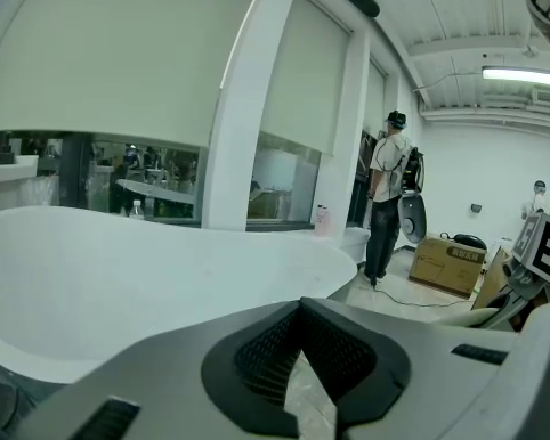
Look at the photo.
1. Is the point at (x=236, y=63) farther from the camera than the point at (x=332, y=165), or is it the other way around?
The point at (x=332, y=165), I'd say.
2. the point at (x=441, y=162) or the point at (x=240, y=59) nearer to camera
Looks like the point at (x=240, y=59).
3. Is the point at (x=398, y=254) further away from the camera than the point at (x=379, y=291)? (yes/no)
yes
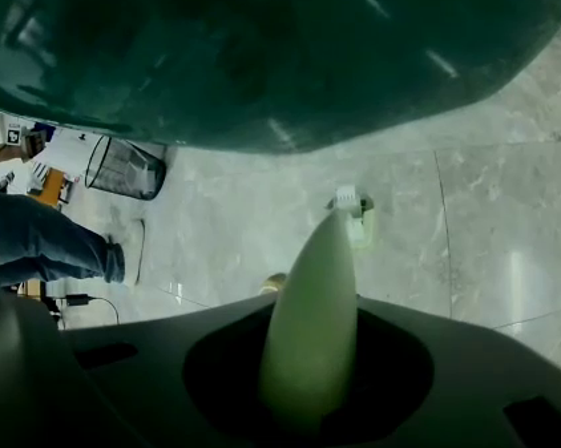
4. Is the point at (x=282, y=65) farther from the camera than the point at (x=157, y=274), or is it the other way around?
The point at (x=157, y=274), I'd say.
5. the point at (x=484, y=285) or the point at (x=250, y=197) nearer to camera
Looks like the point at (x=484, y=285).
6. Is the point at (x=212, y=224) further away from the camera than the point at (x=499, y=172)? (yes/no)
yes
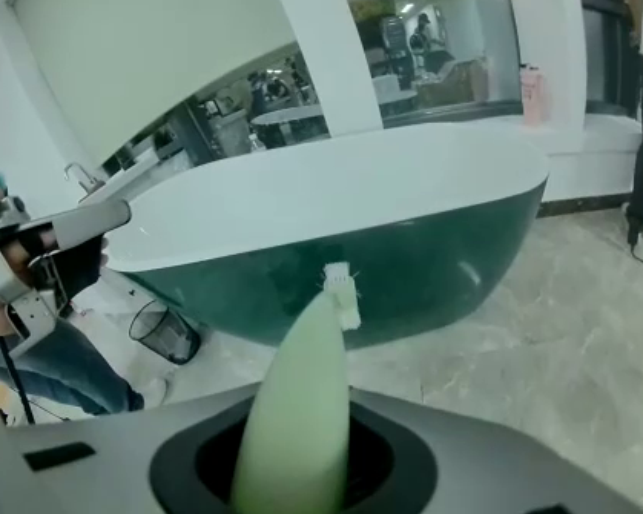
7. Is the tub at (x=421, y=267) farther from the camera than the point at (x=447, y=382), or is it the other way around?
The point at (x=447, y=382), I'd say.
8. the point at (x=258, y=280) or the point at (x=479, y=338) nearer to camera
Looks like the point at (x=258, y=280).
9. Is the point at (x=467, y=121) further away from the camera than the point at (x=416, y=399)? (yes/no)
yes
